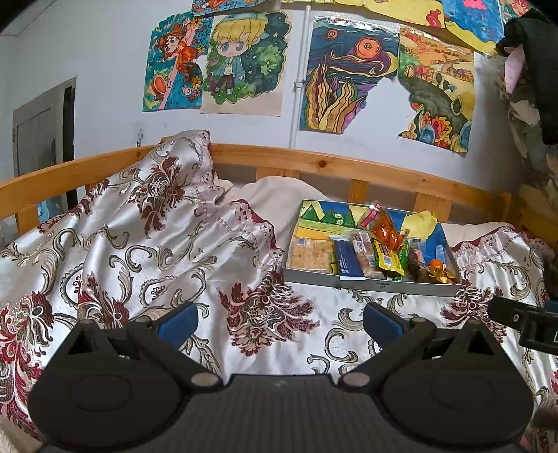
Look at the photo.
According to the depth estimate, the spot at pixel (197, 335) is 26.8 cm from the camera.
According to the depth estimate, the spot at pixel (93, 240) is 27.3 cm from the camera.
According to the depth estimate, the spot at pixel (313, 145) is 68.6 cm from the camera.
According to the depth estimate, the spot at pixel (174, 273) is 39.9 cm from the camera.
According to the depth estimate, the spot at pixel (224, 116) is 69.3 cm from the camera.
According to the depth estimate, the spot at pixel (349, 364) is 29.2 cm from the camera.
